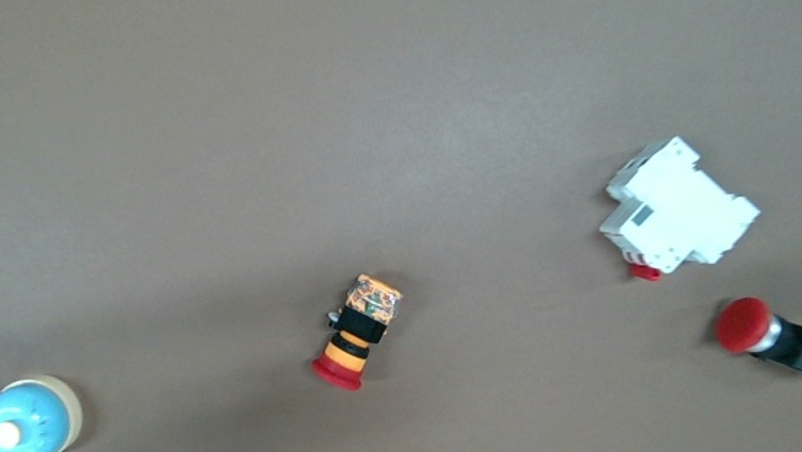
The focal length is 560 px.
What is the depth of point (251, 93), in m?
0.39
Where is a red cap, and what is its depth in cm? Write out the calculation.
Pixel: (743, 325)
Endpoints: (722, 345), (764, 303)
Size in the image = sqrt((764 - 722)**2 + (345 - 303)**2) = 59 px
Real size ~ 3.7 cm
Depth = focal length * real size / size in the image = 560 * 3.7 / 59 = 35.1 cm
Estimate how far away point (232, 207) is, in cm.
40.2
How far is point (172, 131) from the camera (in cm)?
39.7
